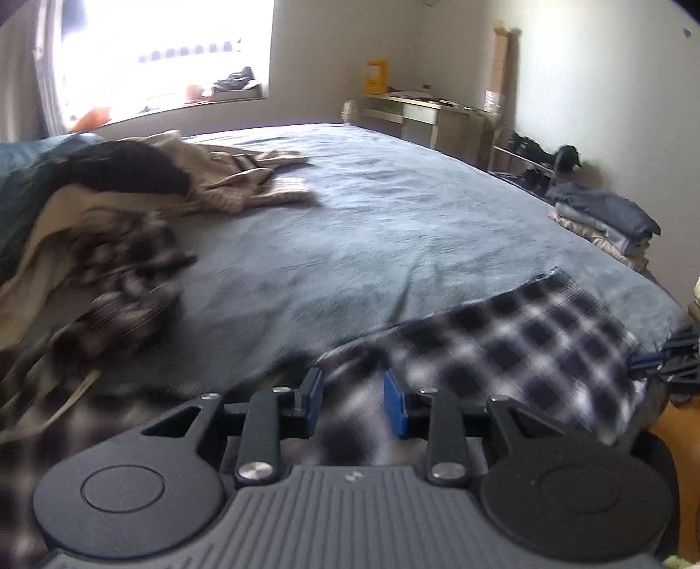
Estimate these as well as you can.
Report the depth value at the surface at [366, 531]. -> approx. 4.5cm
How far back from the lens is the surface at [288, 370]? -> approx. 27.6cm
How far does the camera sit from the surface at [424, 271]? -> approx. 42.0cm
